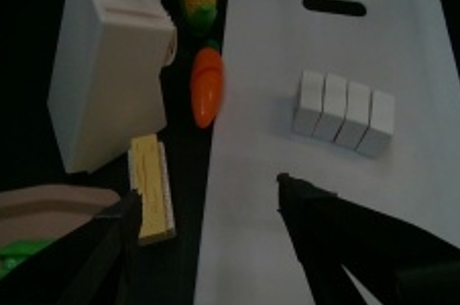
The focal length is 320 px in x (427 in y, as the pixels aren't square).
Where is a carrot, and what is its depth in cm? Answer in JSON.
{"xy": [210, 80], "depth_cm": 32.7}
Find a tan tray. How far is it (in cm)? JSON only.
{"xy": [33, 216], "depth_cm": 30.1}
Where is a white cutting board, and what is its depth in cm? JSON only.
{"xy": [302, 165], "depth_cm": 32.0}
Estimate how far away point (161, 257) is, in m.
0.289
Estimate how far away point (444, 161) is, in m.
0.322
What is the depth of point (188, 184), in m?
0.316
